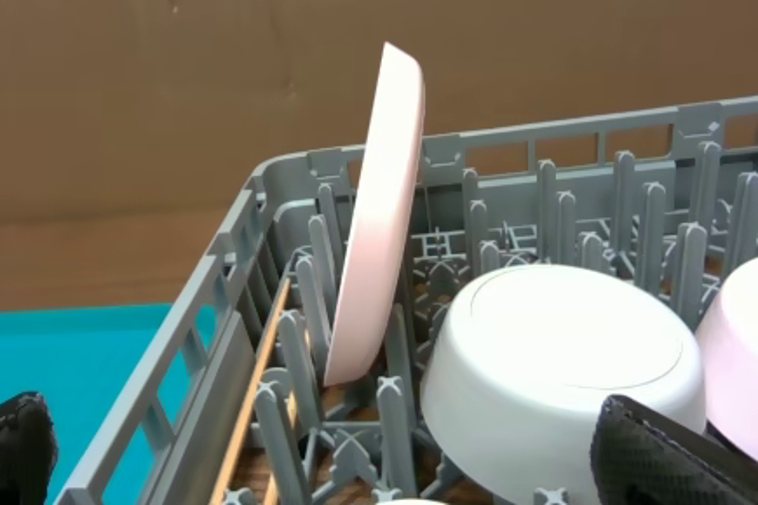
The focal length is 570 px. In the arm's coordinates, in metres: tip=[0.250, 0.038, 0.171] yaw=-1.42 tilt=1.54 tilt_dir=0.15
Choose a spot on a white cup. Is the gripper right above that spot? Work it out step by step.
White cup: pixel (560, 338)
Going straight down, the gripper lands: below the image
Error right in the image ≈ 0.080 m
Error up in the image ≈ 0.107 m
Image right, in the arm's axes = (cos(yaw), sin(yaw)) = (cos(-1.42), sin(-1.42)) = (0.150, -0.989)
Image up, in the arm's axes = (-sin(yaw), cos(yaw)) = (0.989, 0.150)
Move = error right × image right + error up × image up = 0.080 × (0.150, -0.989) + 0.107 × (0.989, 0.150) = (0.118, -0.063) m
Goal = tip + move = (0.250, 0.038) + (0.118, -0.063) = (0.368, -0.025) m
Length of the move = √(0.118² + (-0.063)²) = 0.134 m
Lined up (within 0.02 m)? 0.134 ≥ 0.02, so no
